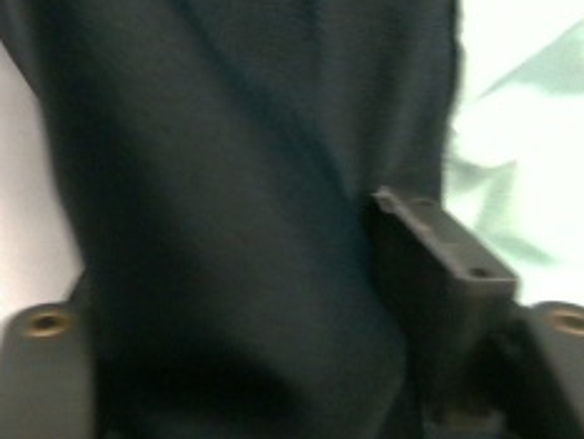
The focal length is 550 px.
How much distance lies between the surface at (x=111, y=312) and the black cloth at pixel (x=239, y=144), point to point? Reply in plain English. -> The surface at (x=111, y=312) and the black cloth at pixel (x=239, y=144) sit about 2.8 centimeters from each other.
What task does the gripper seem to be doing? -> handling cloth
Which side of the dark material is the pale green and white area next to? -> its right side
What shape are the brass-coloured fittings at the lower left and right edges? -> round, like rings
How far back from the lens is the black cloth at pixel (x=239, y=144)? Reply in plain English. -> Looking through the camera, the black cloth at pixel (x=239, y=144) is about 7.1 centimeters away.
